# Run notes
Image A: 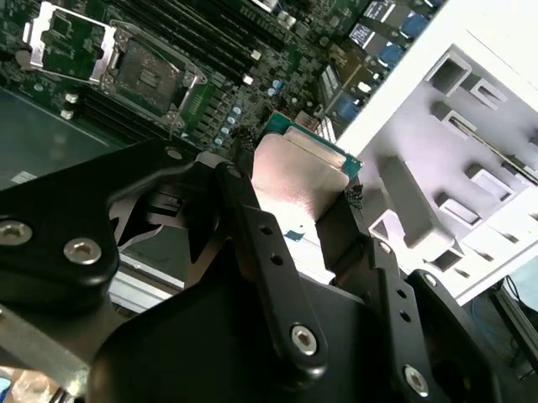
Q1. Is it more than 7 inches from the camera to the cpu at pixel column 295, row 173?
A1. No

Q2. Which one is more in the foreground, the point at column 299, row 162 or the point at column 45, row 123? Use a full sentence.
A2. Of the two, the point at column 299, row 162 and the point at column 45, row 123, the one nearest the camera is the point at column 299, row 162.

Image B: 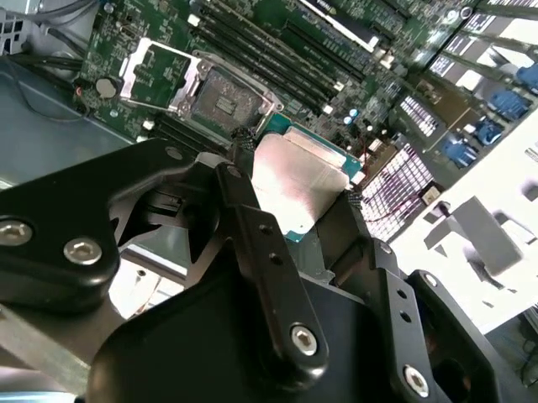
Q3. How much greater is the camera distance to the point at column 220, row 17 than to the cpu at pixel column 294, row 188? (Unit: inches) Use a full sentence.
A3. The camera's distance to the point at column 220, row 17 is greater than its distance to the cpu at pixel column 294, row 188 by 6.1 inches.

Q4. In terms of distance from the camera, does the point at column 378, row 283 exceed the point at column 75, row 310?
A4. Yes

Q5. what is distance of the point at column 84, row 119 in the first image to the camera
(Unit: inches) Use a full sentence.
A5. The point at column 84, row 119 in the first image is at a depth of 14.3 inches.

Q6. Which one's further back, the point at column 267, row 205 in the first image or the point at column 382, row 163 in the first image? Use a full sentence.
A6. In terms of distance to the camera, between the point at column 267, row 205 in the first image and the point at column 382, row 163 in the first image the larger belongs to the point at column 382, row 163 in the first image.

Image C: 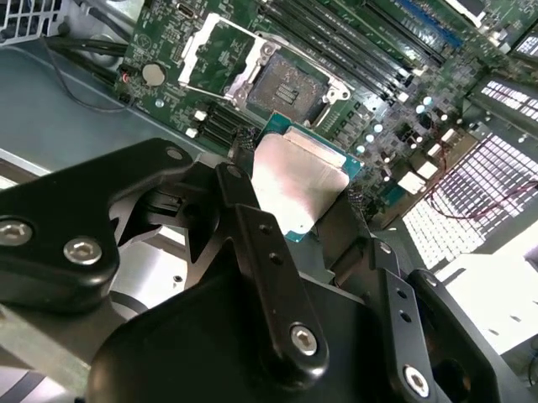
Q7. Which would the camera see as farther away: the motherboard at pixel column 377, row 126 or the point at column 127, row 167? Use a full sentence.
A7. Of the pair the motherboard at pixel column 377, row 126 and the point at column 127, row 167, the one farther out is the motherboard at pixel column 377, row 126.

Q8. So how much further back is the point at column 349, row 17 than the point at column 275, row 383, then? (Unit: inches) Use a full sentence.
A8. The depth of the point at column 349, row 17 exceeds that of the point at column 275, row 383 by 8.6 inches.

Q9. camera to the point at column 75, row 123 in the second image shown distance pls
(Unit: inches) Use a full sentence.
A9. The depth of the point at column 75, row 123 in the second image shown is 13.4 inches.

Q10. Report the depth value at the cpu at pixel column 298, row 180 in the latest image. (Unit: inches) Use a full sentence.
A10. The cpu at pixel column 298, row 180 in the latest image is at a depth of 5.7 inches.

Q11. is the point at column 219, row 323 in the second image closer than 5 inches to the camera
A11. Yes

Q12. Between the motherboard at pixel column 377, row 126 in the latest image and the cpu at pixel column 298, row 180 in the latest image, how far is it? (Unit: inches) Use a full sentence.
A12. The straight-line distance between the cpu at pixel column 298, row 180 in the latest image and the motherboard at pixel column 377, row 126 in the latest image is 8.2 inches.

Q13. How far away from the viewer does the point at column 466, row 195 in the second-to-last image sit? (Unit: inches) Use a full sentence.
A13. The point at column 466, row 195 in the second-to-last image appears at a camera distance of 8.5 inches.

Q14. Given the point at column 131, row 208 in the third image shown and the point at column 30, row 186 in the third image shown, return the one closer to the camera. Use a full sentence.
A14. In the comparison between the point at column 131, row 208 in the third image shown and the point at column 30, row 186 in the third image shown, the closer to the camera is the point at column 30, row 186 in the third image shown.

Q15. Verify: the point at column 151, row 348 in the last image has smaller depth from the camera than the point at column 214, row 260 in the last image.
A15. Yes

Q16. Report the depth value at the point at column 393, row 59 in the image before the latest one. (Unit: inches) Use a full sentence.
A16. The camera's distance to the point at column 393, row 59 in the image before the latest one comes out to 10.2 inches.

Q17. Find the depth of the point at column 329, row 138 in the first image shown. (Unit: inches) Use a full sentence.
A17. The camera's distance to the point at column 329, row 138 in the first image shown comes out to 10.6 inches.

